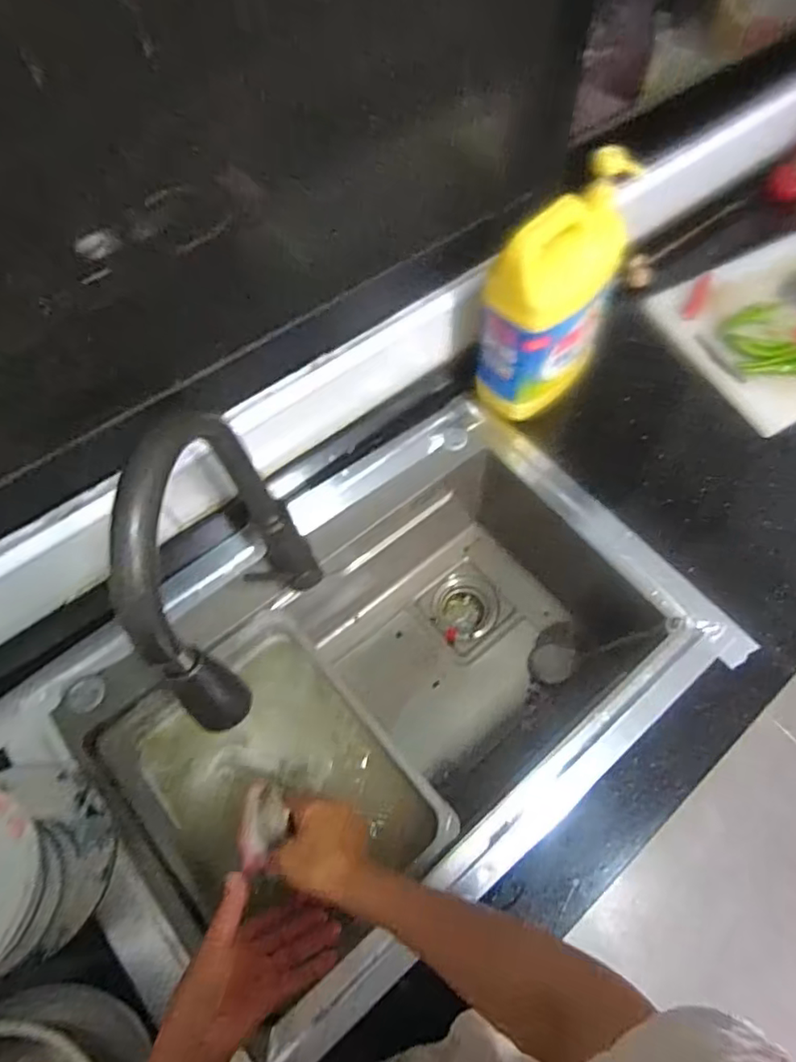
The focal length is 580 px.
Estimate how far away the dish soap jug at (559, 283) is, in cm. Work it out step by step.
Edge pixels: (604, 146), (512, 423)
Physical span ≈ 35.7 cm
Span in the image = sqrt((604 - 512)^2 + (423 - 146)^2) = 292 px
Distance = focal length * physical span / span in the image = 580 * 35.7 / 292 = 70.9 cm
